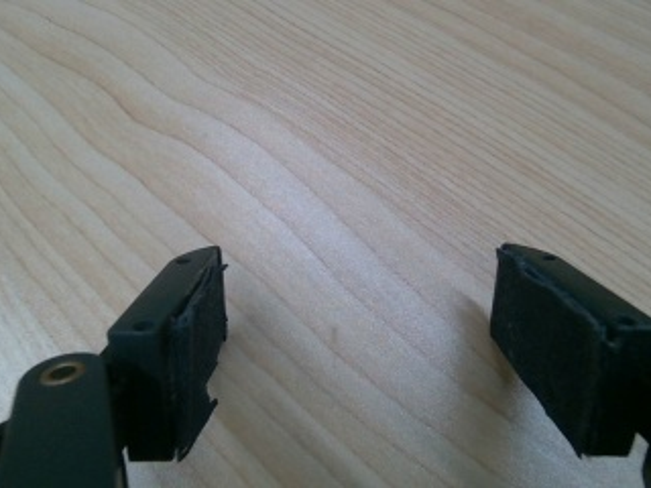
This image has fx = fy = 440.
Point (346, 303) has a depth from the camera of 110mm.
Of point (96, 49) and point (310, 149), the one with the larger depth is point (96, 49).
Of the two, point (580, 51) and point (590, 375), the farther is point (580, 51).
